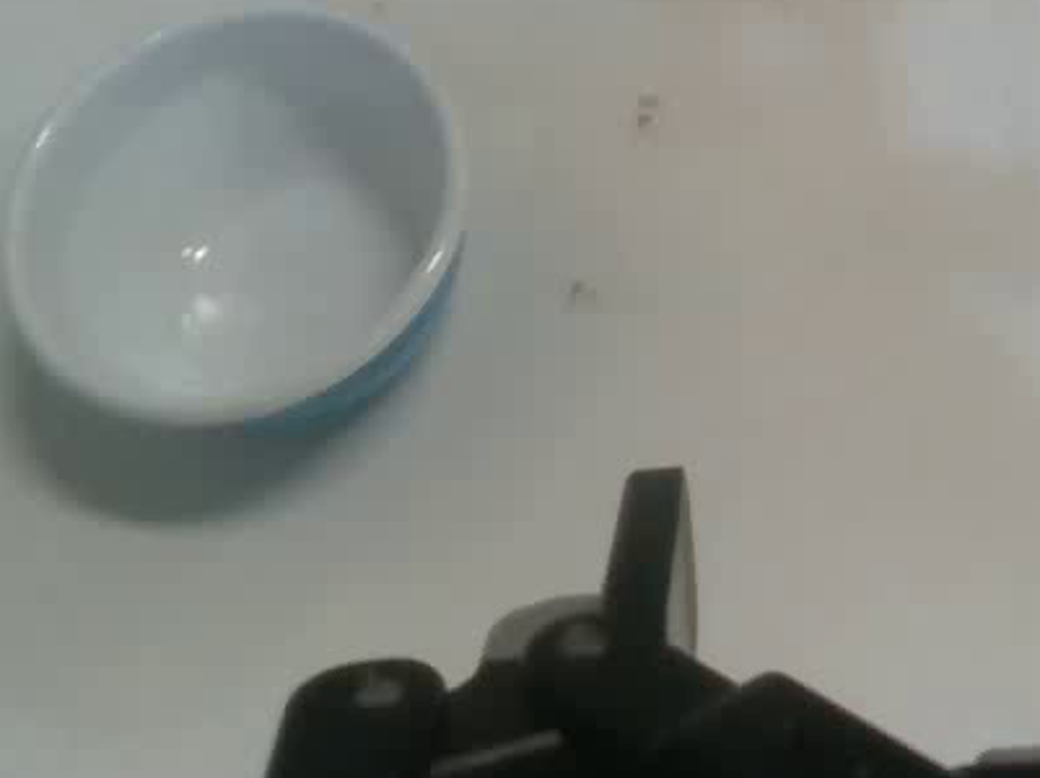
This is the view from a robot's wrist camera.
How wide is the bowl at (237, 219), so I know how far to open the claw? [millimeters] Answer: 141 mm.
I'd like the distance from the camera to the bowl at (237, 219). [millimeters] Answer: 545 mm.
